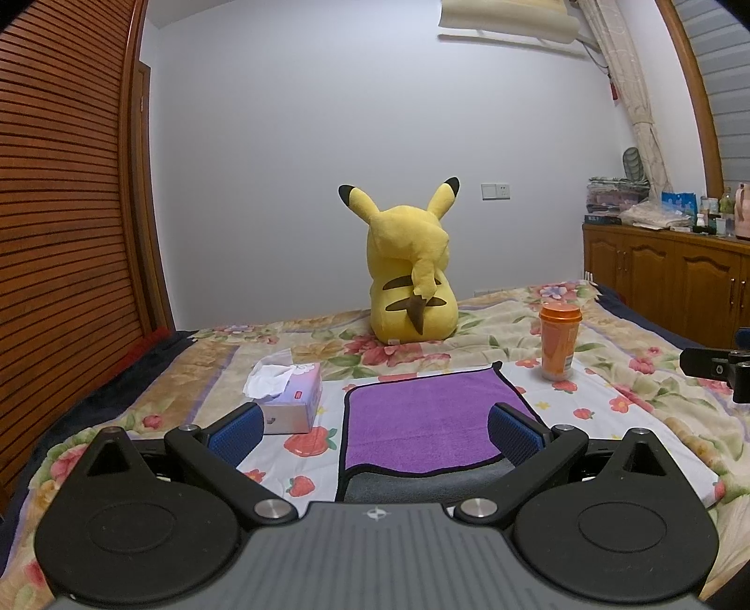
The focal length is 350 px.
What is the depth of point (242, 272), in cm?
185.8
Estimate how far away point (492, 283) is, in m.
1.96
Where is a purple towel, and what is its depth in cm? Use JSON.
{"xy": [423, 424], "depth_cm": 50.8}
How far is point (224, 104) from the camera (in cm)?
156.6
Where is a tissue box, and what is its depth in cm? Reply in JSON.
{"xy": [290, 411], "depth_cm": 50.7}
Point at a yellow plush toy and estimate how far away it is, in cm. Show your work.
Pixel: (412, 297)
Endpoints: (400, 205), (410, 341)
Span in the image = sqrt((410 - 400)**2 + (341 - 205)**2) = 136 px
Real span ~ 35.7 cm
Distance = focal length * real span / span in the image = 350 * 35.7 / 136 = 91.9 cm
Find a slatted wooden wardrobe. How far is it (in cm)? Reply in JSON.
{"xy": [94, 303], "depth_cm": 64.6}
